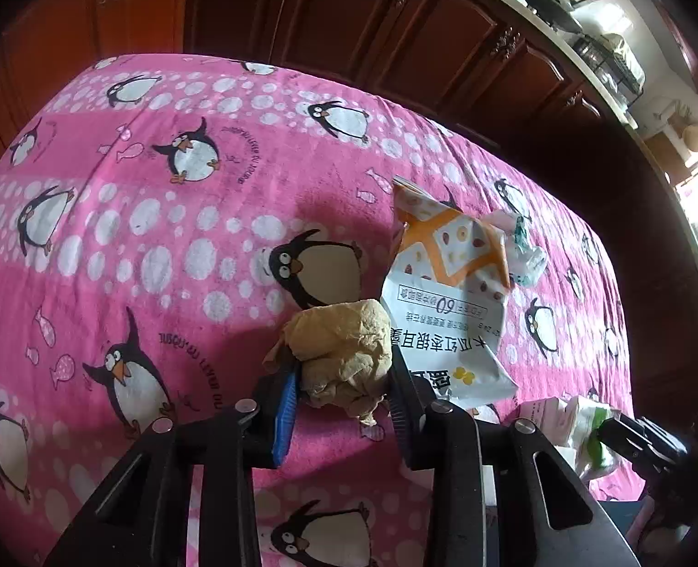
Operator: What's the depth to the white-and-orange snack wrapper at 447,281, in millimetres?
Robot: 143 millimetres.
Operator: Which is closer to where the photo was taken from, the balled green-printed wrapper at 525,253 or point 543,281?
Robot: The balled green-printed wrapper at 525,253.
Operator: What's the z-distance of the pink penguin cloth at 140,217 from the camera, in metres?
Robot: 0.122 metres.
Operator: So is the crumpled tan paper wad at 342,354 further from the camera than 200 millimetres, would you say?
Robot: No.
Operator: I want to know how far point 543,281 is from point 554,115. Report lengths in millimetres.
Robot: 1282 millimetres.
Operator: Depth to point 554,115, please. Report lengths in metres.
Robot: 0.874 metres.
